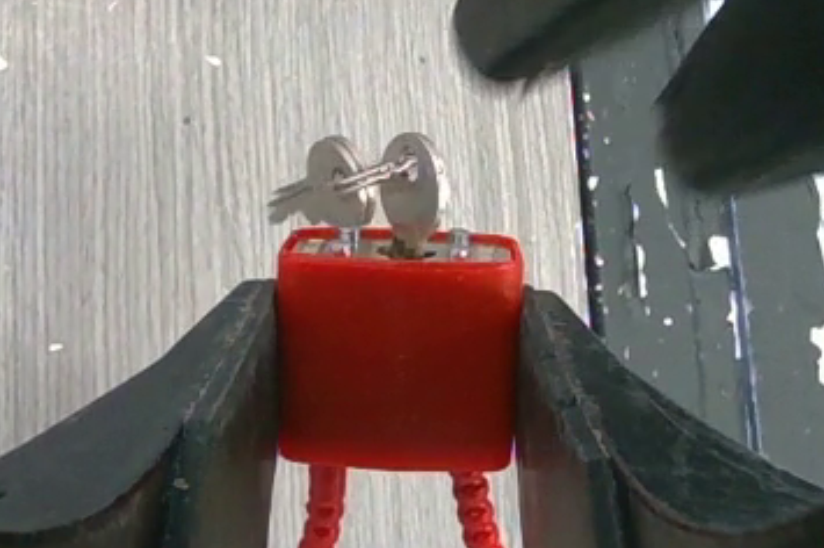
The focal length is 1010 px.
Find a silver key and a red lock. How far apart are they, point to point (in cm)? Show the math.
Silver key: at (418, 184), depth: about 13.8 cm
Red lock: at (398, 328), depth: about 13.3 cm
Gap in the image plane: about 1.9 cm
Depth gap = 13.8 - 13.3 = 0.5 cm
Straight-line distance = sqrt(gap in the image plane^2 + depth gap^2) = sqrt(1.9^2 + 0.5^2) = 2.0 cm
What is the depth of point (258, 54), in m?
0.311
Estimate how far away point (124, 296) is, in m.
0.281
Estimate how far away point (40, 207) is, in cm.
27.6
